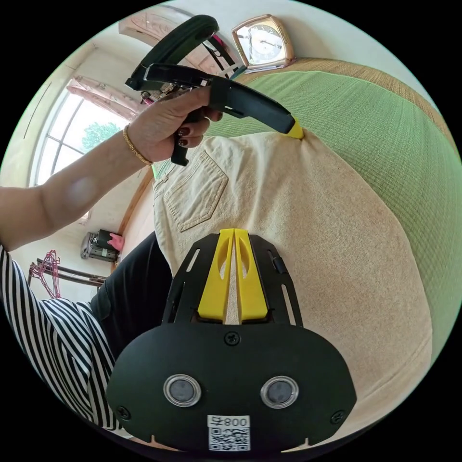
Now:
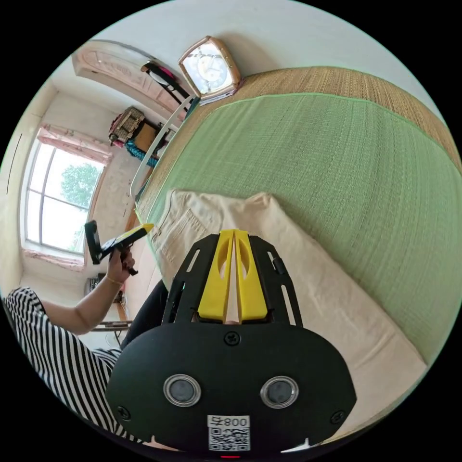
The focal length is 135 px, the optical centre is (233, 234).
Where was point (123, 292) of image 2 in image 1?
[120, 252]
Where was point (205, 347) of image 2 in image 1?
on the gripper
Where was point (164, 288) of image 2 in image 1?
[156, 239]
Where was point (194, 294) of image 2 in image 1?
on the gripper
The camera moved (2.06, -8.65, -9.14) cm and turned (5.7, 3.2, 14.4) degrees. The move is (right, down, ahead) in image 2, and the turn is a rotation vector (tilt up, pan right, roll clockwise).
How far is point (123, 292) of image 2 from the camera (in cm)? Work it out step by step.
Match in image 1: (120, 252)
Lens distortion: too large to triangulate
Depth by eye ≈ 260.7 cm
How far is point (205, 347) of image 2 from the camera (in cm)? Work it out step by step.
Match in image 1: it moves with the camera, so can't triangulate
Depth by eye ≈ 4.1 cm
